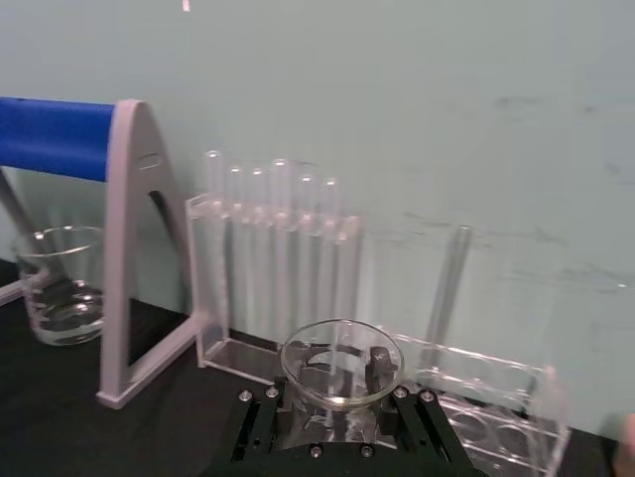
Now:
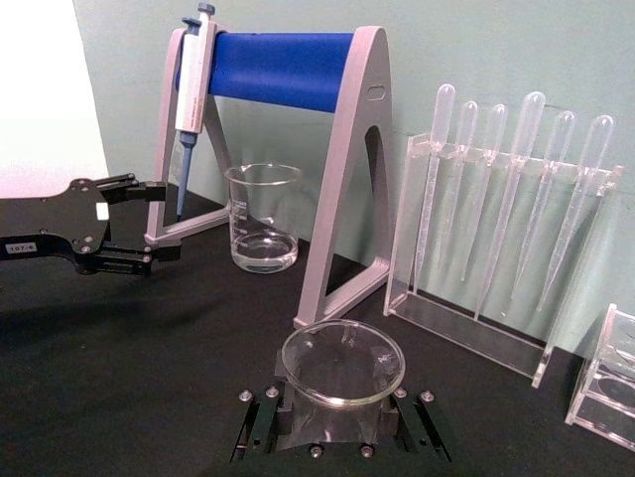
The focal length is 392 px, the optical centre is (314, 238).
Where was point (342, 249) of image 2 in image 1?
[166, 303]
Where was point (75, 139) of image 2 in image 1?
out of view
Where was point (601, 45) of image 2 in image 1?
[331, 115]
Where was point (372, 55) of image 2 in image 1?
[134, 128]
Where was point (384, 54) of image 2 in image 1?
[150, 125]
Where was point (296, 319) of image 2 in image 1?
[99, 394]
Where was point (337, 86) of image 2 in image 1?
[105, 156]
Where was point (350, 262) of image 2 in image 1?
[172, 317]
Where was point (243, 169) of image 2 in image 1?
[39, 236]
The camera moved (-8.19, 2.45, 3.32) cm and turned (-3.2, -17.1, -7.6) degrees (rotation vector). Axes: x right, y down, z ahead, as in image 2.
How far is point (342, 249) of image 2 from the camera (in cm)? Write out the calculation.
Match in image 1: (166, 303)
Lens distortion: small
Corrected for the turn = (166, 303) rotated by (3.2, 17.1, 7.6) degrees = (284, 266)
Parallax in x = 284 - 342 = -58 px
Pixels from centre = 284 - 314 = -30 px
Depth = (focal length · move right - pixels from centre · move ahead) / parallax = (392 · (-8.19) - (-30) · 3.32) / (-58) = (-3210.48 - (-99.6)) / (-58) = -3110.88 / (-58) = 53.6 cm
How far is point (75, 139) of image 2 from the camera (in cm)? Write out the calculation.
Match in image 1: out of view, so can't triangulate
Depth ≈ 89.8 cm
